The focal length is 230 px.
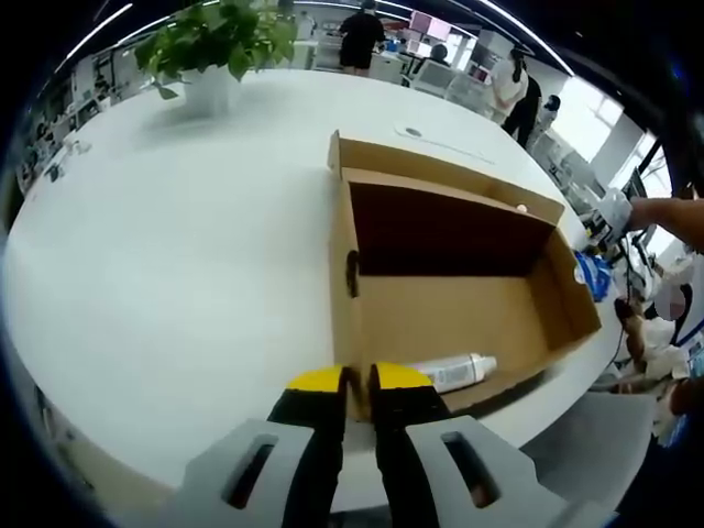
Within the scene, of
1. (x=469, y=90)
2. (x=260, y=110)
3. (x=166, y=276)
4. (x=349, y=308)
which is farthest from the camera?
(x=469, y=90)

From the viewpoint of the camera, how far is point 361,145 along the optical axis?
0.286 metres

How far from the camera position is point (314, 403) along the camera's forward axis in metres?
0.073

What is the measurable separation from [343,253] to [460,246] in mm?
150

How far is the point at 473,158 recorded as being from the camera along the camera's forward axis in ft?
1.563

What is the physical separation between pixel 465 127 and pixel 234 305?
0.835 m

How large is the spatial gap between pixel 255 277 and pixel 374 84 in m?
0.887

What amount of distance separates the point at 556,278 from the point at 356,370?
0.979 feet

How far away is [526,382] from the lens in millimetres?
192

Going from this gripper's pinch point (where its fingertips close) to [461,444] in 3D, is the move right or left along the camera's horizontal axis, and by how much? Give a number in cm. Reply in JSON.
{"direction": "right", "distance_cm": 3.3}

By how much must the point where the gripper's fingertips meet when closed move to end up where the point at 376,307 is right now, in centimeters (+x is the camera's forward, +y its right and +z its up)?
(8.3, 1.7, 1.0)

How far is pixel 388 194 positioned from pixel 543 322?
0.275 m

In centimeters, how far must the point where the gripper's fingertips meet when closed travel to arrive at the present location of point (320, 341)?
6.6

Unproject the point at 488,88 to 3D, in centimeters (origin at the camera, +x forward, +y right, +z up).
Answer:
(196.2, 161.4, 218.4)

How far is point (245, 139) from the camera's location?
0.321 meters

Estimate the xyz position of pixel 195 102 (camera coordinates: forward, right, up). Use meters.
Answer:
(0.323, -0.369, 0.355)

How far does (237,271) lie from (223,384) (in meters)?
0.104

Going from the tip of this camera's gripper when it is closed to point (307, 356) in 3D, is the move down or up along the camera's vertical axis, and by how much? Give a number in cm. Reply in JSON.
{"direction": "down", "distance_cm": 2.5}

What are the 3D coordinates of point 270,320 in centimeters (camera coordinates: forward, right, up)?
(18.0, -7.6, -4.9)

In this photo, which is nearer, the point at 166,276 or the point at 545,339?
the point at 166,276

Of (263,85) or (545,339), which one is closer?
(545,339)

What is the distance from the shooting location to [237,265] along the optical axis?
199mm

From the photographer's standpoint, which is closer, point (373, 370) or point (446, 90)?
point (373, 370)

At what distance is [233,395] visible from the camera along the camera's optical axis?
13.8 cm

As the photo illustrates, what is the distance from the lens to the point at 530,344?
8.61 inches

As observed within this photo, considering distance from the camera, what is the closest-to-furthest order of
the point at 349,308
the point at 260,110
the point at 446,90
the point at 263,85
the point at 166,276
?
1. the point at 349,308
2. the point at 166,276
3. the point at 260,110
4. the point at 263,85
5. the point at 446,90

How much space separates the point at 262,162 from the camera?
0.292 m
